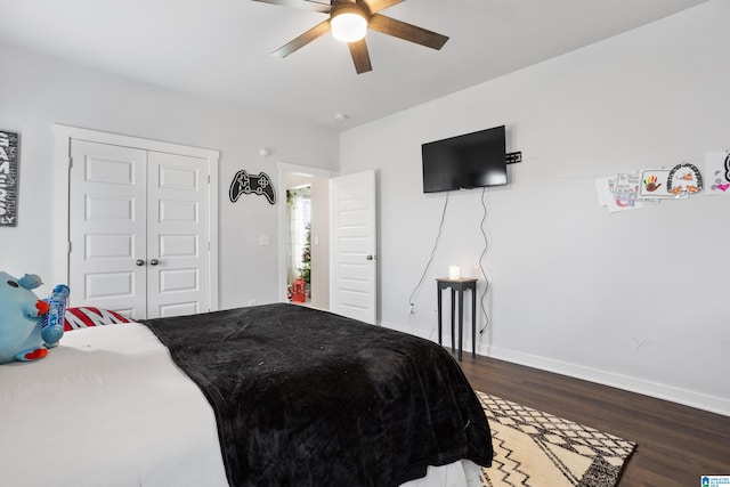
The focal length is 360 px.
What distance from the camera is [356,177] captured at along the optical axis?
4797 millimetres

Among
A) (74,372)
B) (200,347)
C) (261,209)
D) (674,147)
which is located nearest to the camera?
(74,372)

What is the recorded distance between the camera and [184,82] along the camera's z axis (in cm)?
357

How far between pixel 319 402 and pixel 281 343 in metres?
0.49

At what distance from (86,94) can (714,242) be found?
510 centimetres

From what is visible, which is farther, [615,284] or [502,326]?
[502,326]

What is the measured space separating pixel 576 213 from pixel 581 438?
178 centimetres

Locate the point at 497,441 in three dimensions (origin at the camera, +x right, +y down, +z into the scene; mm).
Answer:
(745, 1112, 2037)

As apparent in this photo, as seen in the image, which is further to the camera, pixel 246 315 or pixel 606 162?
pixel 606 162

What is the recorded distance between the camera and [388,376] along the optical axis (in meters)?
1.32

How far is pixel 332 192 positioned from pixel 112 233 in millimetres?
2649

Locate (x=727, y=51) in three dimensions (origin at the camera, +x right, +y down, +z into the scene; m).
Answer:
(2.41, -1.28, 2.42)

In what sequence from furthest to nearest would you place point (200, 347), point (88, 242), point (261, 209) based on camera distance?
point (261, 209) → point (88, 242) → point (200, 347)

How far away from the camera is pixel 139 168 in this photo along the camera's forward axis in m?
3.53

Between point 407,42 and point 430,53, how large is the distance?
0.89 feet

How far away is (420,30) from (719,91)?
2.08m

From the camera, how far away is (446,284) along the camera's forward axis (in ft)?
11.8

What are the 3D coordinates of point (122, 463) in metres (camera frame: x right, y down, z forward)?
(-0.54, 0.49, 0.81)

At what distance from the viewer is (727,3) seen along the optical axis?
2.40m

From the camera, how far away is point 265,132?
14.5 ft

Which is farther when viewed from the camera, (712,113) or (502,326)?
(502,326)

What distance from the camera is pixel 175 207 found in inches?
148

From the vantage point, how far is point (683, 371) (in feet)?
8.41
